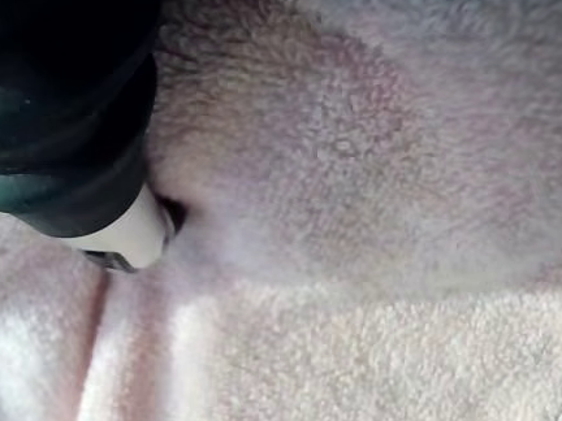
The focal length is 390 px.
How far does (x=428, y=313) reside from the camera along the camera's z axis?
0.114 metres

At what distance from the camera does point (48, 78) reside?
0.053 m

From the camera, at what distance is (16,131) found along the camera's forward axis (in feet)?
0.184

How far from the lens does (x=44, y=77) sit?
0.052m

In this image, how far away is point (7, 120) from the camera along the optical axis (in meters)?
0.054

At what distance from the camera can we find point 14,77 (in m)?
0.050

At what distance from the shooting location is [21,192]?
58 mm
